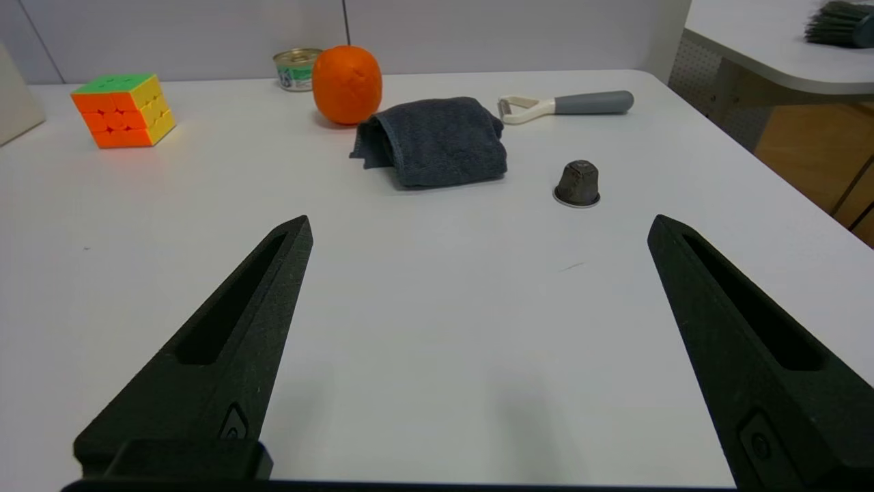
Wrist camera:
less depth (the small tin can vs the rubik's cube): rubik's cube
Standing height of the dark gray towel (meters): 0.05
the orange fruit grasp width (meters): 0.07
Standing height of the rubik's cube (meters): 0.06
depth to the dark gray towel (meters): 0.36
